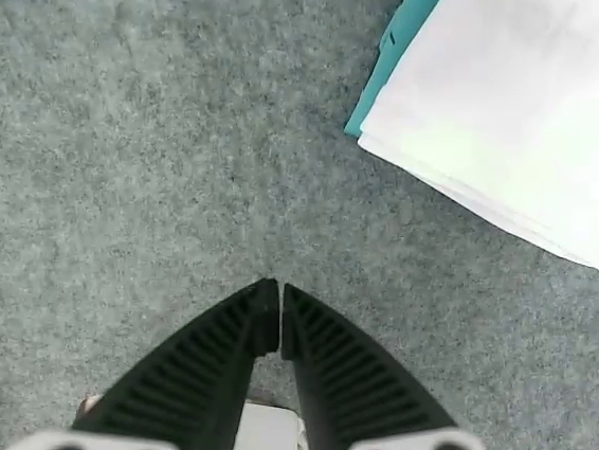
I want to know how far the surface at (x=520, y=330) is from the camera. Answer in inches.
around 9.4 in
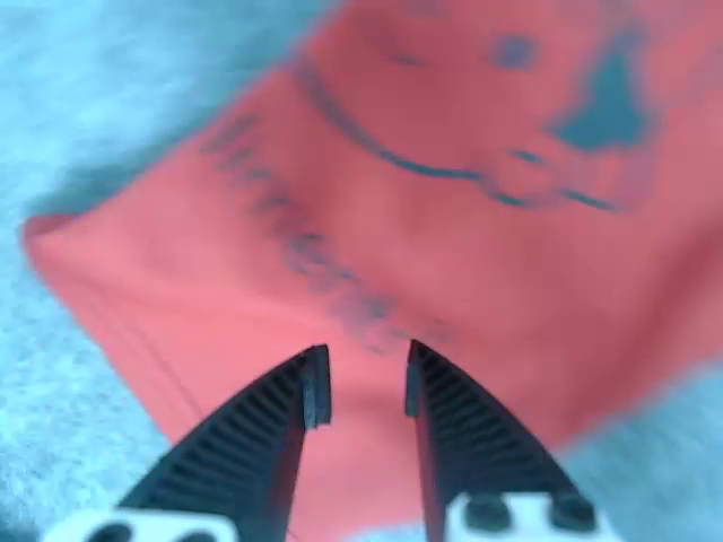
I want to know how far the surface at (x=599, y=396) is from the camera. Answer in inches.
around 6.9 in
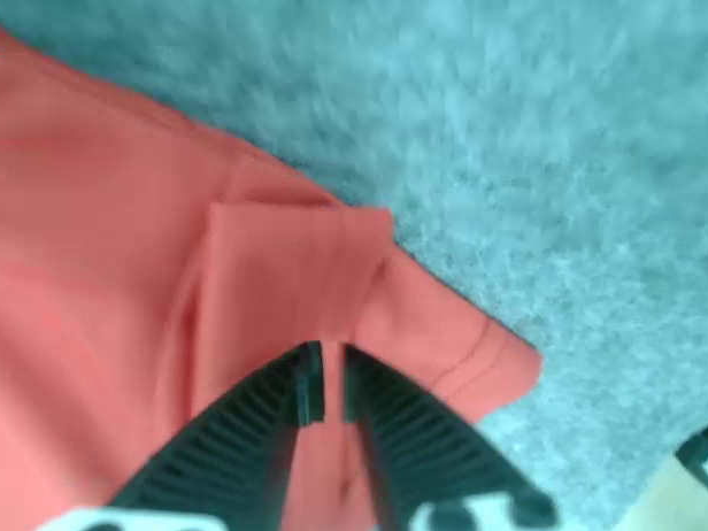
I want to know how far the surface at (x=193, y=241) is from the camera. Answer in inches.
around 4.7 in
